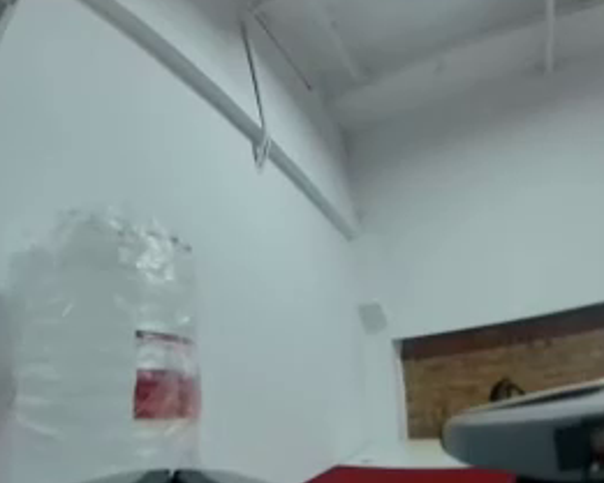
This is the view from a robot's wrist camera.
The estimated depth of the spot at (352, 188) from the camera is 276.2 cm.
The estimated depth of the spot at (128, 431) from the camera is 28.9 cm.
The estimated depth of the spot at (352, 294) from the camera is 228.0 cm.
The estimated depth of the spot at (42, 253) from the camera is 32.3 cm.
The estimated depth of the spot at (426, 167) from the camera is 262.7 cm.
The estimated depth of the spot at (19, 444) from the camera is 24.8 cm.
